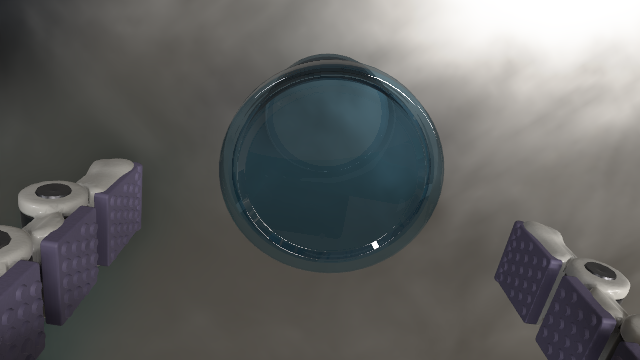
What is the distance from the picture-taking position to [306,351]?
0.231 m

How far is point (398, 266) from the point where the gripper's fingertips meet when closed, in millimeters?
75

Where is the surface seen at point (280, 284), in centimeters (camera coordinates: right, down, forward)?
(-1.8, 4.8, 21.5)

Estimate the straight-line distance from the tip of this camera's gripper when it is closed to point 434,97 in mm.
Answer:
70

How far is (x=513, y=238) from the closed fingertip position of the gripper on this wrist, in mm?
59

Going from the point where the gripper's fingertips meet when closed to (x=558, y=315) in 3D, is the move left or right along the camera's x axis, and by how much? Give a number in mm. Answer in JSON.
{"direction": "right", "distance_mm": 59}

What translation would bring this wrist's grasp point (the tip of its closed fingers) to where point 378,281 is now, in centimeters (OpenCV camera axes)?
(2.4, 3.3, 6.6)

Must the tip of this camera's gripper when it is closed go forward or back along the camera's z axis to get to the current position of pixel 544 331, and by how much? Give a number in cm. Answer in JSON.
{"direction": "back", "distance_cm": 2.5}

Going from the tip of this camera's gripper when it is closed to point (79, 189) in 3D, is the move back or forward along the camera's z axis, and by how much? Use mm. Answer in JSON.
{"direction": "back", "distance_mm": 32}

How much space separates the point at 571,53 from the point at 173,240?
17.8 centimetres

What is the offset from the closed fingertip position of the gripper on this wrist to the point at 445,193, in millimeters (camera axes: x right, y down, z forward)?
(51, -8, 49)

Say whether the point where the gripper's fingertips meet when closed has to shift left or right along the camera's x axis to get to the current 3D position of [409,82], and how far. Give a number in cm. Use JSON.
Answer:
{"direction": "right", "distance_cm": 3.2}

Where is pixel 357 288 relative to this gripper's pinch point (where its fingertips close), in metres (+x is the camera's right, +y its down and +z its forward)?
(0.015, 0.037, 0.067)

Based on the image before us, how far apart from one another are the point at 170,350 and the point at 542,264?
0.588 ft

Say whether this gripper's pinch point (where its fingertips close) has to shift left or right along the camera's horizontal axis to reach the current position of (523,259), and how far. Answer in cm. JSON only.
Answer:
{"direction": "right", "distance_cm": 5.8}

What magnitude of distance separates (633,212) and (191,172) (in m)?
0.189

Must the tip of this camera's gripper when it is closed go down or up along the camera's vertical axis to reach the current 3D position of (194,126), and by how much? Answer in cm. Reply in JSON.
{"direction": "up", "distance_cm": 3.5}

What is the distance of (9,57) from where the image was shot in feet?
0.574

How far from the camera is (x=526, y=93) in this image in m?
0.181

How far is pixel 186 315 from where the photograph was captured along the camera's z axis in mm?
222
